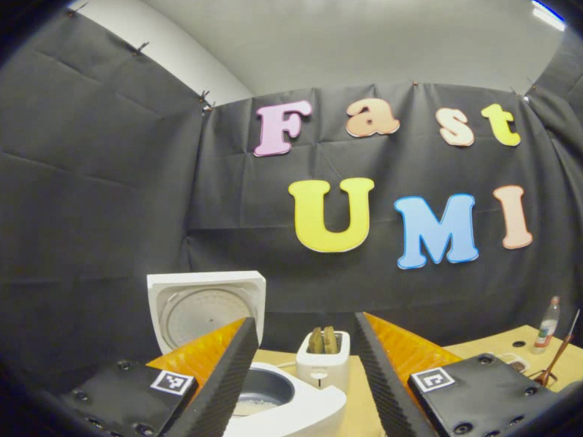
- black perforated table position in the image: Not visible.
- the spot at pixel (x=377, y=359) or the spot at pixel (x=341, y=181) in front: spot at pixel (x=377, y=359)
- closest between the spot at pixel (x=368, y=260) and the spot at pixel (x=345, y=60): spot at pixel (x=368, y=260)
